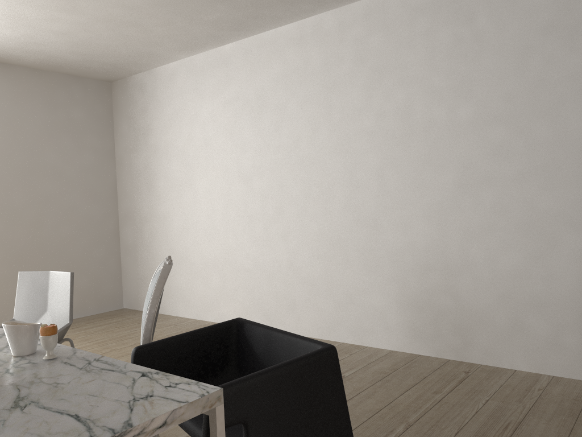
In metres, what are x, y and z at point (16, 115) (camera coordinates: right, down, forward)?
(-2.47, -0.93, 4.52)

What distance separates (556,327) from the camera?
9.09 ft

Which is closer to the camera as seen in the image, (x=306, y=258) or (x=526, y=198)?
(x=526, y=198)

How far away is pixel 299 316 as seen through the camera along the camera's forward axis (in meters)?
3.88

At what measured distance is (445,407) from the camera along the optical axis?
2434 millimetres

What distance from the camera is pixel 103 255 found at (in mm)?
5167

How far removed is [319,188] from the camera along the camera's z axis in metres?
3.71

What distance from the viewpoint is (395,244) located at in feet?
11.0

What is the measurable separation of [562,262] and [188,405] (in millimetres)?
2355

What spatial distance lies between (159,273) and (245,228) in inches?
91.7

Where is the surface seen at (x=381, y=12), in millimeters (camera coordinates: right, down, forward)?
(599, -1357, 3329)

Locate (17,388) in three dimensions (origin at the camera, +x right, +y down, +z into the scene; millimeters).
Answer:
(-688, 427, 1267)

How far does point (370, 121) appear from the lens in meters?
3.42

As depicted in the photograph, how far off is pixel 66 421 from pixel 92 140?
450cm

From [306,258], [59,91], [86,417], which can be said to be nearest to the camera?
[86,417]

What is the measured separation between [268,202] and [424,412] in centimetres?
209

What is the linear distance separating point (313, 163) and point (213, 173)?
1066 mm

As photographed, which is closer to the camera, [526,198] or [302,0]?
[526,198]

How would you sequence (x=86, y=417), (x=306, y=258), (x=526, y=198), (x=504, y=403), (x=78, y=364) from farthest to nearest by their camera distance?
(x=306, y=258), (x=526, y=198), (x=504, y=403), (x=78, y=364), (x=86, y=417)

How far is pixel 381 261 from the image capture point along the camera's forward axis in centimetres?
342

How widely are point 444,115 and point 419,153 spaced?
0.28 m

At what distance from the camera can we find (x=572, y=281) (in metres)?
2.71

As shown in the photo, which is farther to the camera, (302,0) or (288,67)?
(288,67)
